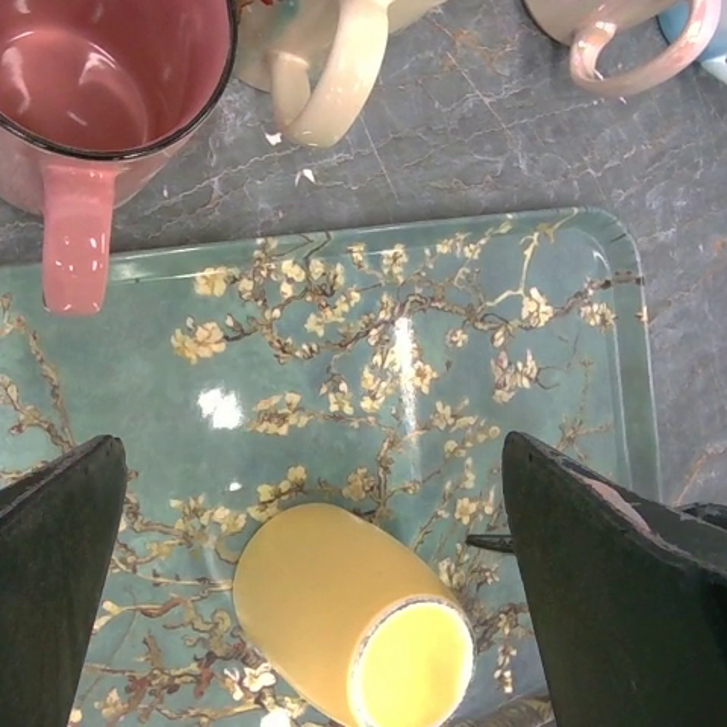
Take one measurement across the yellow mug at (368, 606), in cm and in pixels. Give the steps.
Physical size ~ 7.3 cm
Endpoints: (295, 690), (414, 554)
Size in pixels = sqrt((414 - 295)**2 + (690 - 554)**2) = 181 px
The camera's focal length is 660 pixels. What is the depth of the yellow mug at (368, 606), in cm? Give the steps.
Depth = focal length * physical size / size in pixels = 660 * 7.3 / 181 = 26.6 cm
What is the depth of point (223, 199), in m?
0.32
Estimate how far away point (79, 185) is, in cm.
18.8
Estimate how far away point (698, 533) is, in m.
0.09
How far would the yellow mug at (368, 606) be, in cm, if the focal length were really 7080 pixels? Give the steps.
Depth = focal length * physical size / size in pixels = 7080 * 7.3 / 181 = 285.5 cm
